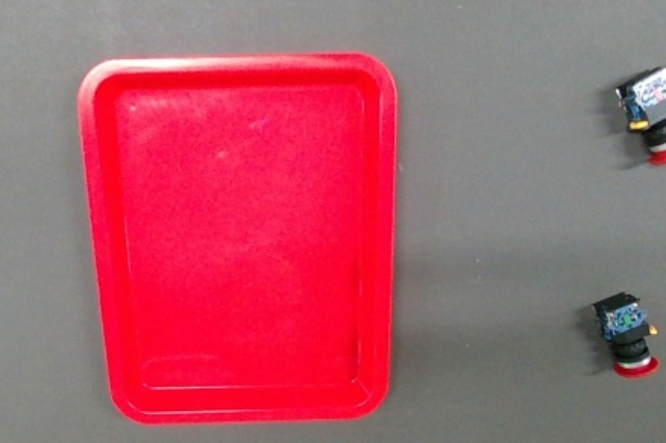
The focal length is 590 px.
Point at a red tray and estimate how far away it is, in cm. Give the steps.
Pixel: (240, 173)
Edge pixels: (236, 57), (246, 420)
Span in the image = sqrt((246 - 236)^2 + (420 - 57)^2) = 363 px
Physical span ≈ 33.3 cm
Depth = focal length * physical span / span in the image = 590 * 33.3 / 363 = 54.1 cm
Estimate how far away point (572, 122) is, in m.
0.522
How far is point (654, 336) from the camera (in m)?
0.580
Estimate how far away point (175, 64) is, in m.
0.481
